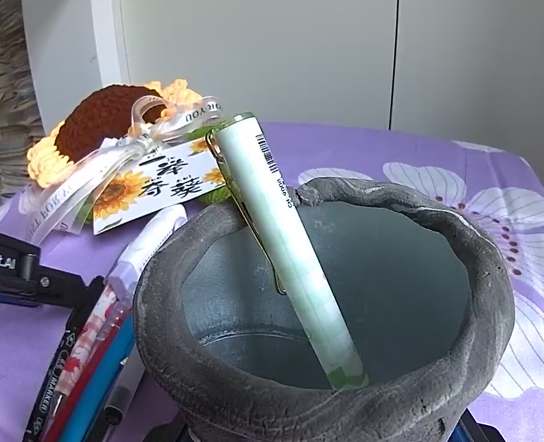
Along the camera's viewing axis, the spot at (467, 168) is 32.9 centimeters out.
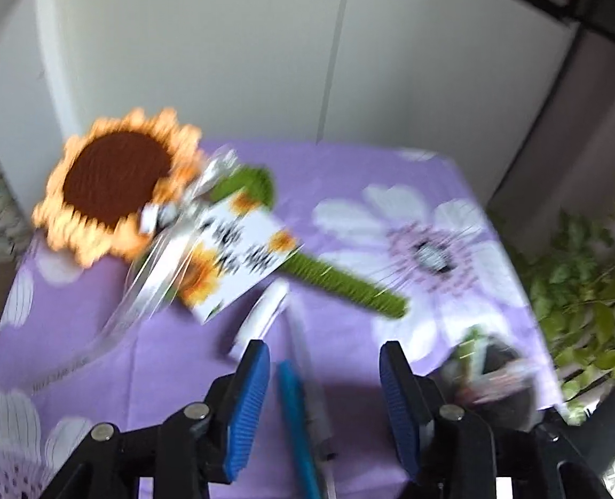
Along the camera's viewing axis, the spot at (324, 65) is 55.3 centimeters out.
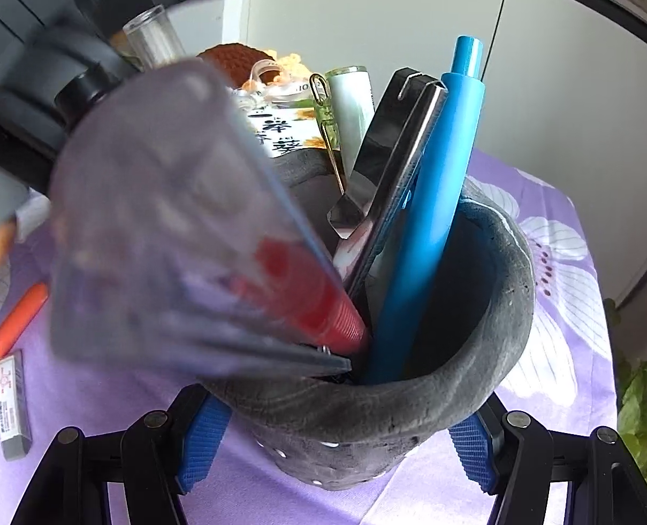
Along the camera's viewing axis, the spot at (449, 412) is 6.2 centimeters out.
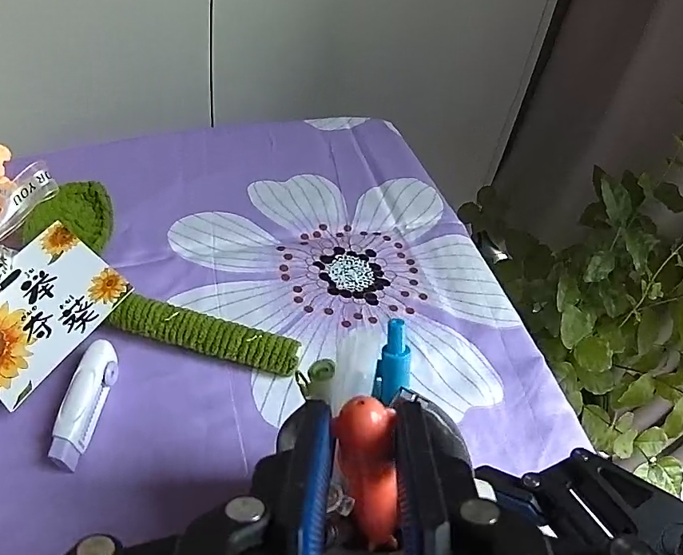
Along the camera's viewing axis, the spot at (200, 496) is 23.1 centimeters out.
